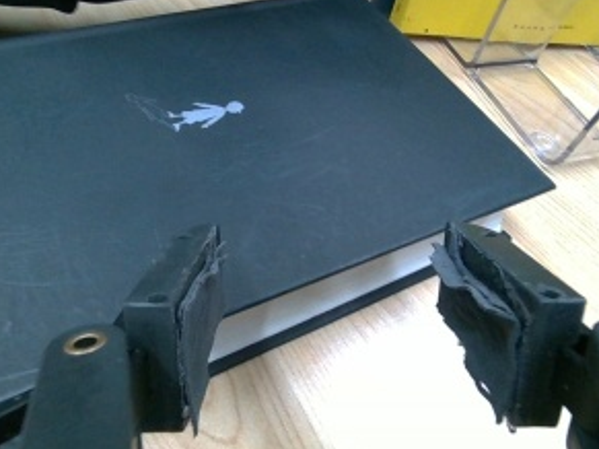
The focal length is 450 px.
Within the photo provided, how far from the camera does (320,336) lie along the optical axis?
0.158 metres

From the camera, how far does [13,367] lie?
10.2 centimetres

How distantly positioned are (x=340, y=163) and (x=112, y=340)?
0.351 feet

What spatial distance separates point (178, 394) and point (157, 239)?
2.62 inches

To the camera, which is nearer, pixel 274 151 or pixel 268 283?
pixel 268 283

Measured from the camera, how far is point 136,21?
7.45 inches

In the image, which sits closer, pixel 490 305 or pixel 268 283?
pixel 490 305

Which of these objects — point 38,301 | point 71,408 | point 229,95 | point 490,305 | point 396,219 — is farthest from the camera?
point 229,95

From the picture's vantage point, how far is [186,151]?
14.9 centimetres

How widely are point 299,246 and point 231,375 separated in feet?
0.166

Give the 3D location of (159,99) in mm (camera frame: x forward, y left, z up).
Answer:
(162, 51, 46)

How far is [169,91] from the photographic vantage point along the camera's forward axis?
0.543 feet

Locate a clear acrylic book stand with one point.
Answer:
(571, 99)

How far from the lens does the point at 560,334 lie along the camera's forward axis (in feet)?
0.225

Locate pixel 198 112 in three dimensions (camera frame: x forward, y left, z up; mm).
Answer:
(161, 36, 41)

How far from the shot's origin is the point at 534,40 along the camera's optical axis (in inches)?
9.82

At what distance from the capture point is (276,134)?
0.521 ft

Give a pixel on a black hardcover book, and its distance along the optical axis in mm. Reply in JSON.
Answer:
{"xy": [116, 161], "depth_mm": 143}

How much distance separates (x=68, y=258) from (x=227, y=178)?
52 millimetres
